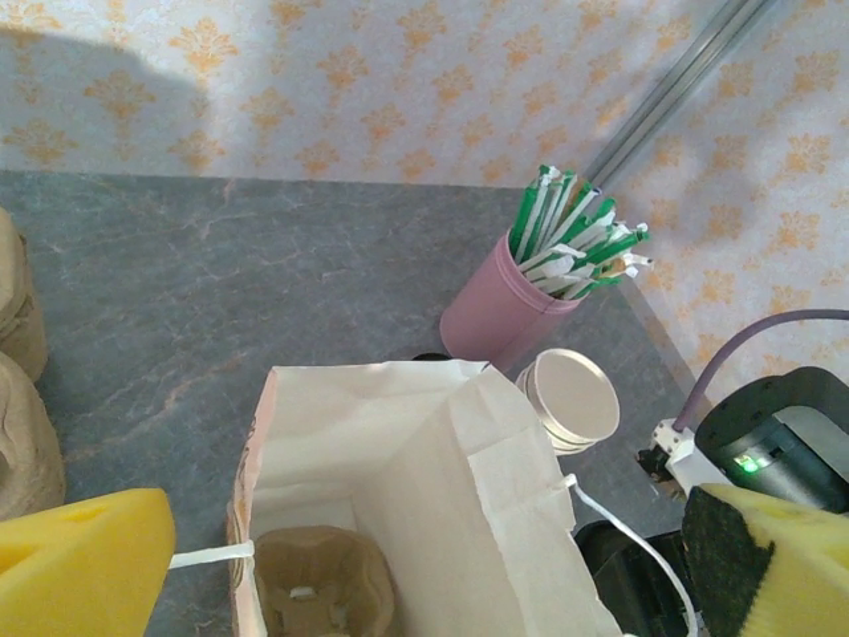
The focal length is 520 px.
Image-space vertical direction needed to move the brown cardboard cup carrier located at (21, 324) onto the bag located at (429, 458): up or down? down
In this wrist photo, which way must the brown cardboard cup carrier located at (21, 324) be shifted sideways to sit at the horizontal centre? right
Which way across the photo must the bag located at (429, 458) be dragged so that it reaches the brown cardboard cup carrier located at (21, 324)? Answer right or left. left
